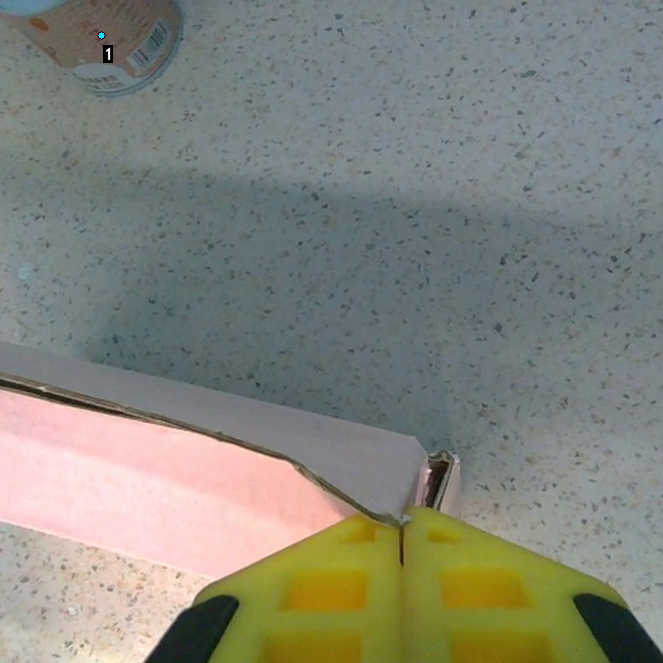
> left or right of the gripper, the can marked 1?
Left.
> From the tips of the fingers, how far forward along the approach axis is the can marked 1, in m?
0.237m.
